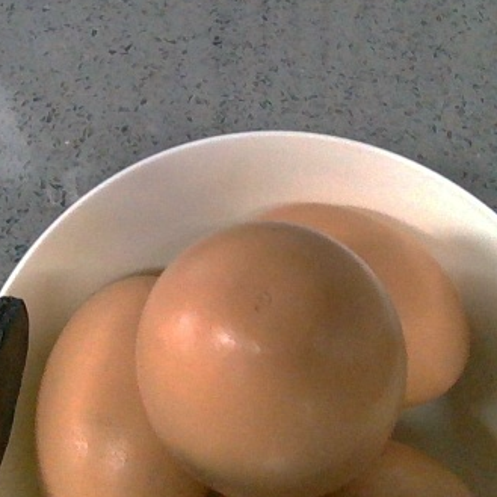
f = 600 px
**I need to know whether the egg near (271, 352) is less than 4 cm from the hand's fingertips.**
Yes

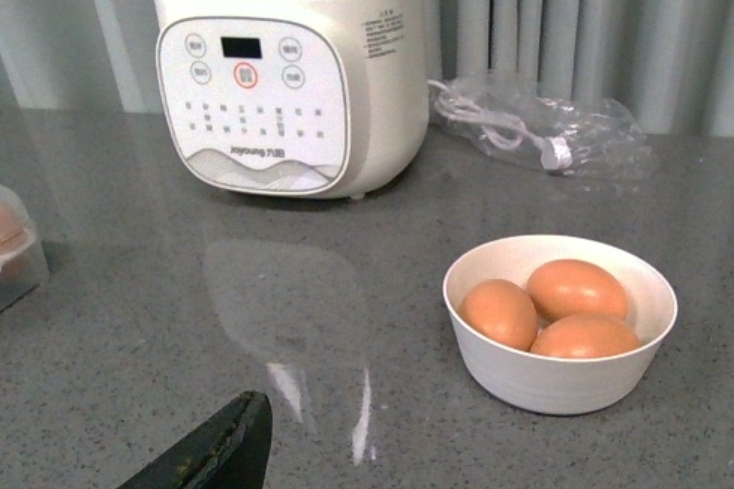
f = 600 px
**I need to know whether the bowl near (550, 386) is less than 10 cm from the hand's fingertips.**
No

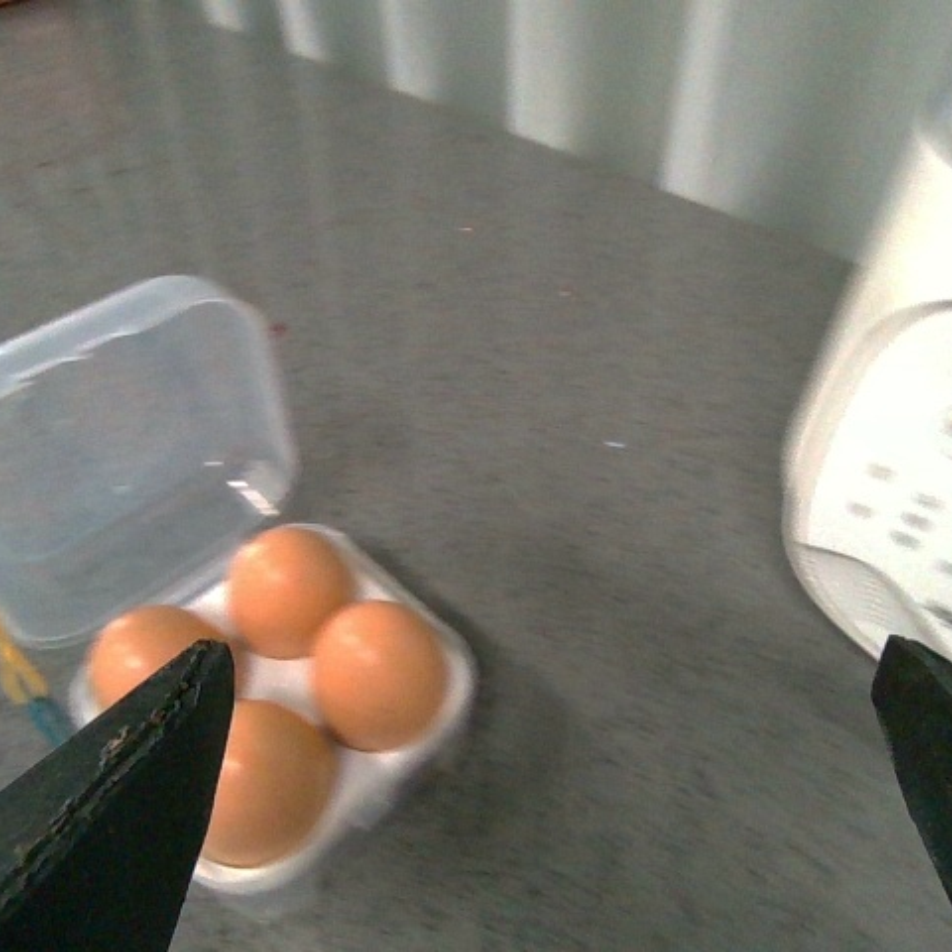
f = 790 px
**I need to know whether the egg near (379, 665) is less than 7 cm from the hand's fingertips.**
No

